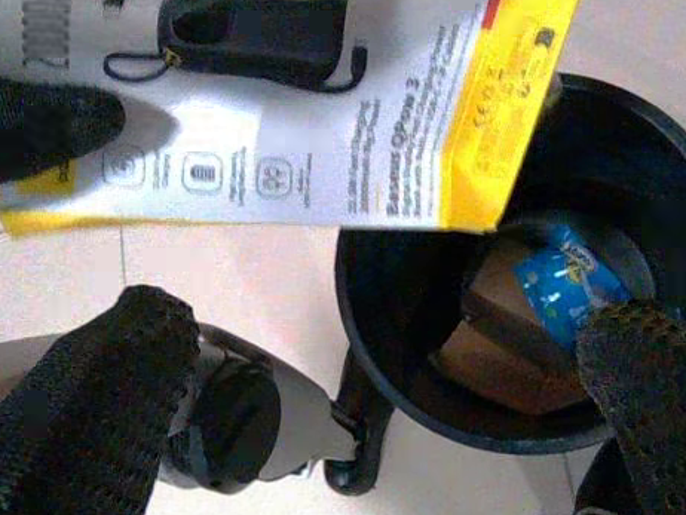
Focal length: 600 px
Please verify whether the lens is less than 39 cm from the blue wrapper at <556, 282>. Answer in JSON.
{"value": false}
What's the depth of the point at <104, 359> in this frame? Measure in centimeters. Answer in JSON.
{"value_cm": 7.5}
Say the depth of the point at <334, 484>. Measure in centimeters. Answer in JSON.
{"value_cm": 64.9}
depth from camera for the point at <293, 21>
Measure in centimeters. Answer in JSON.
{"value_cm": 17.2}
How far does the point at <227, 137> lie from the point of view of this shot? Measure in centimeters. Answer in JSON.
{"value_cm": 18.4}
